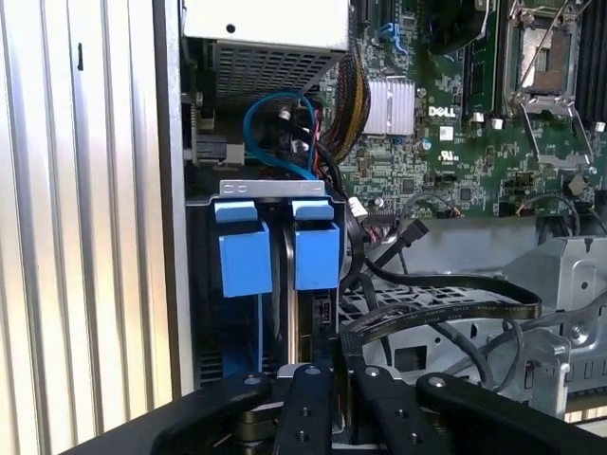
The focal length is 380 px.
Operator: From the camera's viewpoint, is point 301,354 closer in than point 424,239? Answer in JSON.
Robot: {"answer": true}
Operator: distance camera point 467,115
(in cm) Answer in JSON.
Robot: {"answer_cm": 31.7}
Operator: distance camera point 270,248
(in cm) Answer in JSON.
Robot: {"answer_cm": 16.6}
